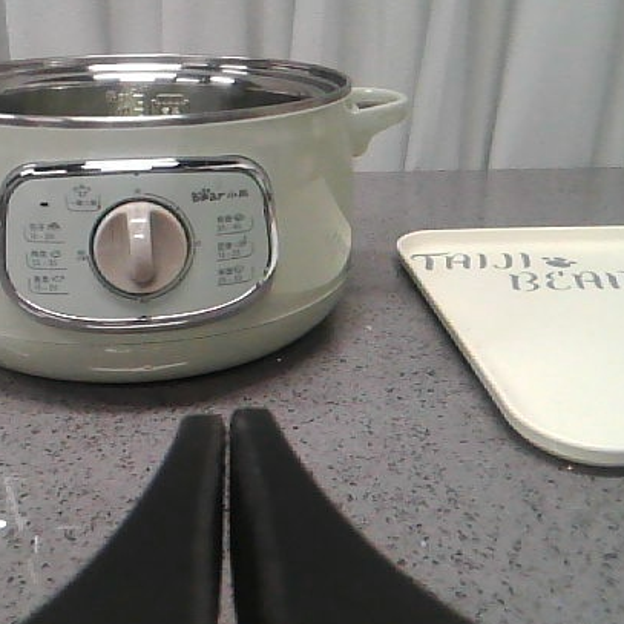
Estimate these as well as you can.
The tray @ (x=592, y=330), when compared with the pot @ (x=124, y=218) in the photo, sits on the right.
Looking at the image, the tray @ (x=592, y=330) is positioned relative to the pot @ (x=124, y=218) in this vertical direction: down.
